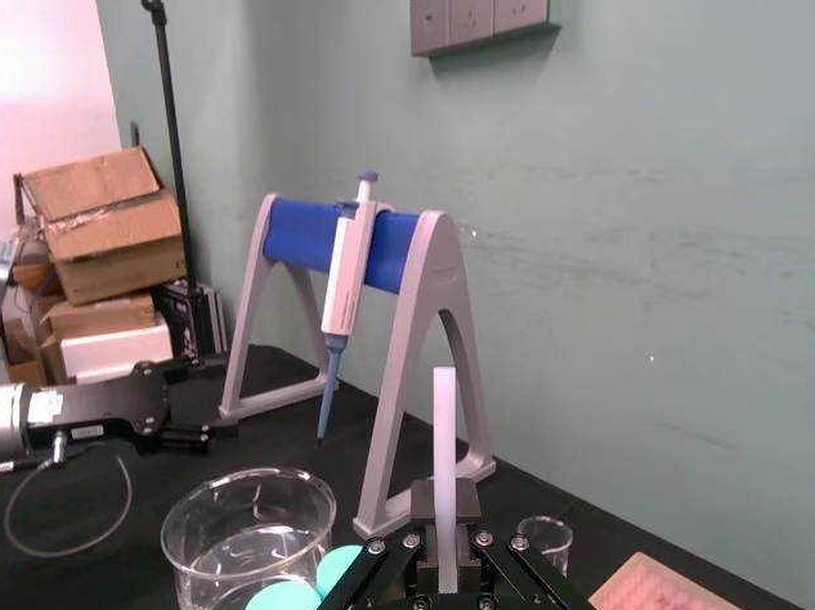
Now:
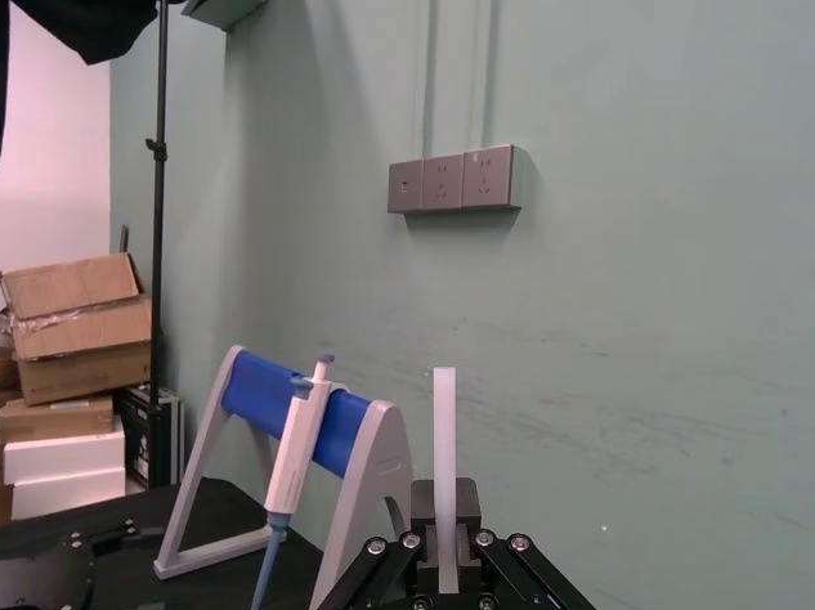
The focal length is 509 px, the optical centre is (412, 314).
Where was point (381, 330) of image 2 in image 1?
[413, 189]
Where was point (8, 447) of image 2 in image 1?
[63, 343]
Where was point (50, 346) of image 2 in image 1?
[84, 246]
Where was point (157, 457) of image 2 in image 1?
[202, 344]
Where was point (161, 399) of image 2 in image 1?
[198, 286]
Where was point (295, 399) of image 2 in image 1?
[341, 220]
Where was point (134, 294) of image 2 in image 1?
[155, 189]
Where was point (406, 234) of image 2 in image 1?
[432, 79]
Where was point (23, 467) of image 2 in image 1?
[81, 361]
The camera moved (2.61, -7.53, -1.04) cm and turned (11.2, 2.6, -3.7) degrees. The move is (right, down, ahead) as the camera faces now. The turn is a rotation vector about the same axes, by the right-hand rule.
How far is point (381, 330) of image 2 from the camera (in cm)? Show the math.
Match in image 1: (413, 189)
Lens distortion: small
Corrected for the turn = (413, 189) rotated by (-11.2, -2.6, 3.7) degrees = (395, 290)
Parallax in y = 290 - 330 = -40 px
Pixels from centre = 290 - 314 = -24 px
Depth = (focal length * move down - pixels from centre * move ahead) / parallax = (509 * (-7.53) - (-24) * (-1.04)) / (-40) = (-3832.77 - 24.96) / (-40) = -3857.73 / (-40) = 96.4 cm
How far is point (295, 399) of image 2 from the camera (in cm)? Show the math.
Match in image 1: (341, 220)
Lens distortion: small
Corrected for the turn = (341, 220) rotated by (-11.2, -2.6, 3.7) degrees = (322, 315)
Parallax in y = 315 - 399 = -84 px
Pixels from centre = 315 - 314 = 1 px
Depth = (focal length * move down - pixels from centre * move ahead) / parallax = (509 * (-7.53) - 1 * (-1.04)) / (-84) = (-3832.77 - (-1.04)) / (-84) = -3831.73 / (-84) = 45.6 cm
